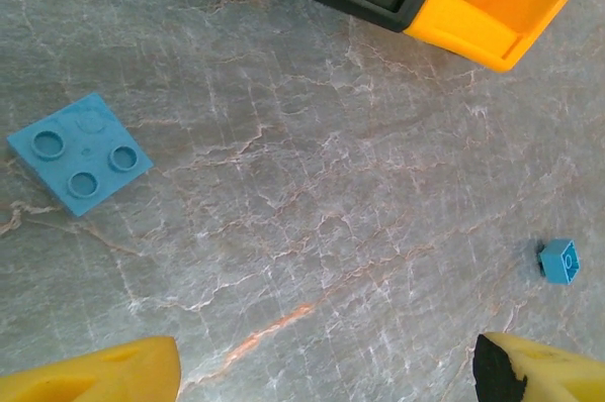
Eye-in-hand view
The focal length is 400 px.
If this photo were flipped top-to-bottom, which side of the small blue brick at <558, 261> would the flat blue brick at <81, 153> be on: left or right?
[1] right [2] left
[2]
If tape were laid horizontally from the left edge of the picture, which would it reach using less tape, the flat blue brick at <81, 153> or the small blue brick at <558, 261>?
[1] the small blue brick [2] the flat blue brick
[2]
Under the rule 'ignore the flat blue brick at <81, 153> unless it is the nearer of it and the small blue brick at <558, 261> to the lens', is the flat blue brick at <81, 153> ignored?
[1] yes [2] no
[2]
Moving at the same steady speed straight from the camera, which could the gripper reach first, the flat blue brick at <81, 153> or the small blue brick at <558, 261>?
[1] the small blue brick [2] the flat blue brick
[2]
